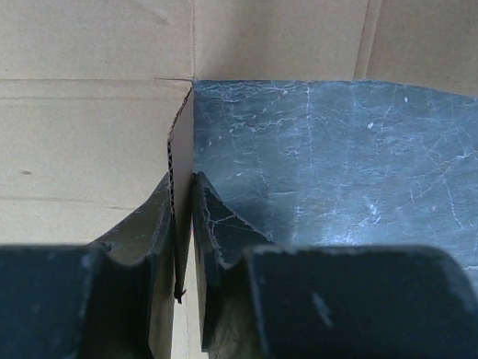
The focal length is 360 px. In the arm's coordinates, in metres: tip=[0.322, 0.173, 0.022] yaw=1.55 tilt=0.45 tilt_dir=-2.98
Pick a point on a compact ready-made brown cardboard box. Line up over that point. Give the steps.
Compact ready-made brown cardboard box: at (55, 38)
Spot straight below the gripper: (184, 180)
Offset right in the picture ≈ -0.052 m
Offset up in the picture ≈ 0.055 m
Picture right, in the arm's axes = (cos(yaw), sin(yaw)) = (cos(1.55), sin(1.55)) = (0.021, 1.000)
Picture up, in the arm's axes = (-sin(yaw), cos(yaw)) = (-1.000, 0.021)
Move = offset right * picture right + offset up * picture up = -0.052 * (0.021, 1.000) + 0.055 * (-1.000, 0.021) = (-0.056, -0.051) m
New position = tip + move = (0.322, 0.173) + (-0.056, -0.051) = (0.266, 0.122) m
Distance to move = sqrt((-0.056)^2 + (-0.051)^2) = 0.076 m
Lined up before the move (within 0.02 m)? 0.076 >= 0.02, so no
